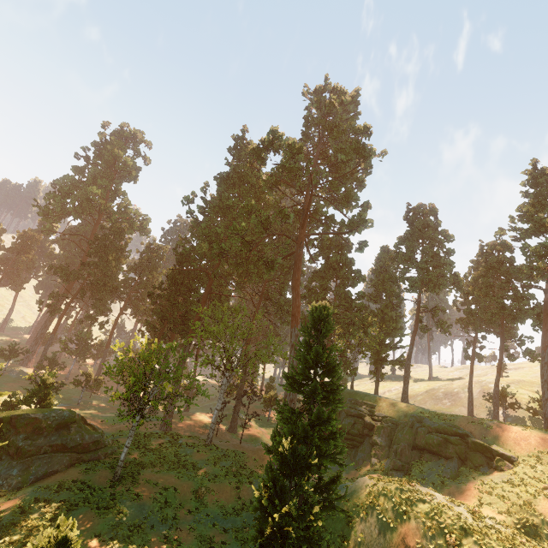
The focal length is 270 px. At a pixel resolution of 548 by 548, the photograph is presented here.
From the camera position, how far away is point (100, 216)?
58.5 m

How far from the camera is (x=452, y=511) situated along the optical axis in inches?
620

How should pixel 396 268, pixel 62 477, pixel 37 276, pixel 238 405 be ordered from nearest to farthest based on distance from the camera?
pixel 62 477 < pixel 238 405 < pixel 396 268 < pixel 37 276

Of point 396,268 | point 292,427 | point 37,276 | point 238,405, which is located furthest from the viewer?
point 37,276

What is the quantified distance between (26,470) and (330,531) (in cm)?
2129

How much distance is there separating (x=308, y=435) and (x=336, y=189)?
30092mm

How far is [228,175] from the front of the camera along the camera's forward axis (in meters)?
38.2

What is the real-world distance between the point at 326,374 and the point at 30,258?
7228cm

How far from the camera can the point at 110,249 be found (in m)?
51.8

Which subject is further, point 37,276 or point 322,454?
point 37,276

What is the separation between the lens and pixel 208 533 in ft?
59.4

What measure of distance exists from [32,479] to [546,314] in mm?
48443

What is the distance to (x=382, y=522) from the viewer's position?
16375mm

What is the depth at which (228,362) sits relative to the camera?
3397 cm

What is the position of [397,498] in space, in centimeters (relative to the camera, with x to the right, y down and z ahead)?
(764, 1388, 1692)

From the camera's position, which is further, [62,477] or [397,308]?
[397,308]

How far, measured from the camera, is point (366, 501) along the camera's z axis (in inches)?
703

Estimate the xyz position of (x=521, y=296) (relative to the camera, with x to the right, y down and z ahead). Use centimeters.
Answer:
(3113, 286, 3453)

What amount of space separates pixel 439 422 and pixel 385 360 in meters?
19.9

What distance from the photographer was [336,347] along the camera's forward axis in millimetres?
16938

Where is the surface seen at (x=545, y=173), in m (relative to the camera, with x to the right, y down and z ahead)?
(32.74, -12.12, 33.00)

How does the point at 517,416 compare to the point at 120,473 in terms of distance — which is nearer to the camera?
the point at 120,473

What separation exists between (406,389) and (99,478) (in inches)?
1402
